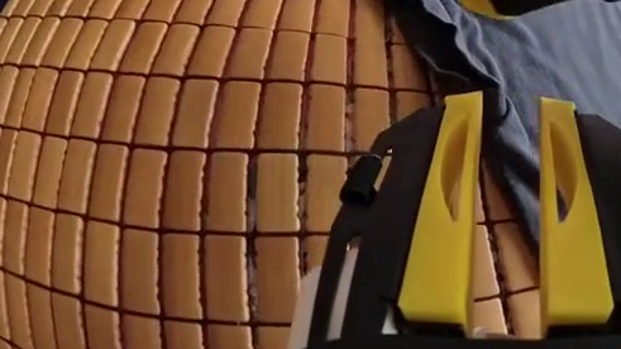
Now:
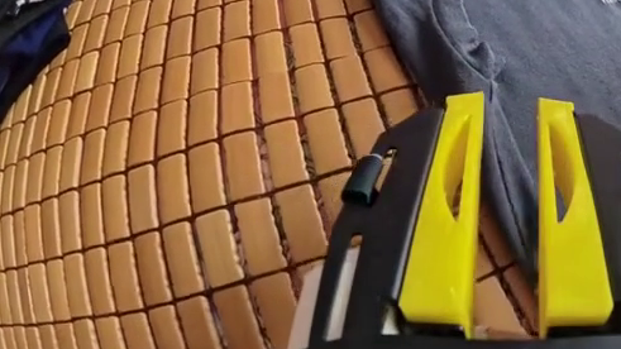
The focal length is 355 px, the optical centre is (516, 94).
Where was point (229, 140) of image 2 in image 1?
[314, 88]
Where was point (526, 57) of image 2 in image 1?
[596, 103]
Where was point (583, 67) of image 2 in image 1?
out of view
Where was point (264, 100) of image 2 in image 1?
[359, 62]
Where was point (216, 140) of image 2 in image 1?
[300, 83]
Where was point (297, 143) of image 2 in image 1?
[386, 114]
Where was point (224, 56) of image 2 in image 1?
[323, 4]
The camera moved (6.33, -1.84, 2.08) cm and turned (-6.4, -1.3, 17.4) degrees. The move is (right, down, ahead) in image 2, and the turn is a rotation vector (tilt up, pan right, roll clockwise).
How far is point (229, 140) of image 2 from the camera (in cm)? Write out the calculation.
Same point in image 1: (314, 88)
Lens distortion: too large to triangulate
Depth by eye ≈ 18.2 cm
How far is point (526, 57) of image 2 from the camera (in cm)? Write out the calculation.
Same point in image 1: (596, 103)
Lens distortion: small
With the camera's turn undone = (596, 103) rotated by (6.4, 1.3, -17.4) degrees = (598, 38)
Disparity in x = 598 − 526 = 72 px
Pixels from centre = 598 − 516 = 82 px
Depth = (focal length × move right − pixels from centre × move ahead) ÷ disparity = (355 × 6.33 − 82 × 2.08) ÷ 72 = (2247.15 − 170.56) ÷ 72 = 2076.59 ÷ 72 = 28.8 cm
